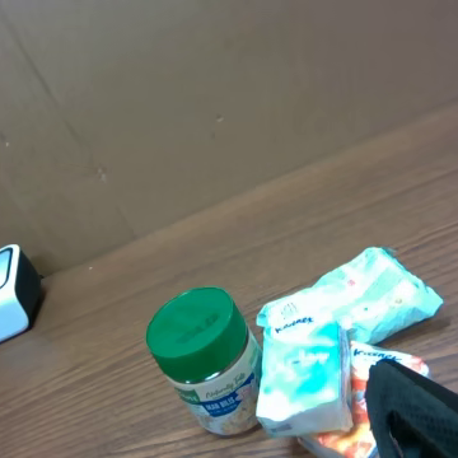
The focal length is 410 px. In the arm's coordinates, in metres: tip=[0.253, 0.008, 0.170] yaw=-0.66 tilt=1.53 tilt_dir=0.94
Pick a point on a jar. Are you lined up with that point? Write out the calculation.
Jar: pixel (201, 341)
Where the gripper would land if lowered vertically: below the picture
Error right in the picture ≈ -0.030 m
Error up in the picture ≈ 0.126 m
Picture right, in the arm's axes = (cos(yaw), sin(yaw)) = (cos(-0.66), sin(-0.66)) = (0.790, -0.613)
Picture up, in the arm's axes = (-sin(yaw), cos(yaw)) = (0.613, 0.790)
Move = error right × picture right + error up × picture up = -0.030 × (0.790, -0.613) + 0.126 × (0.613, 0.790) = (0.054, 0.118) m
Goal = tip + move = (0.253, 0.008) + (0.054, 0.118) = (0.307, 0.126) m
Length of the move = √(0.054² + 0.118²) = 0.130 m
Lined up (within 0.02 m)? 0.130 ≥ 0.02, so no
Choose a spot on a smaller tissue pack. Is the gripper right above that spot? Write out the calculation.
Smaller tissue pack: pixel (303, 406)
Where the gripper would land if lowered vertically: below the picture
Error right in the picture ≈ 0.013 m
Error up in the picture ≈ 0.088 m
Picture right, in the arm's axes = (cos(yaw), sin(yaw)) = (cos(-0.66), sin(-0.66)) = (0.790, -0.613)
Picture up, in the arm's axes = (-sin(yaw), cos(yaw)) = (0.613, 0.790)
Move = error right × picture right + error up × picture up = 0.013 × (0.790, -0.613) + 0.088 × (0.613, 0.790) = (0.064, 0.062) m
Goal = tip + move = (0.253, 0.008) + (0.064, 0.062) = (0.317, 0.070) m
Length of the move = √(0.064² + 0.062²) = 0.089 m
Lined up (within 0.02 m)? 0.089 ≥ 0.02, so no
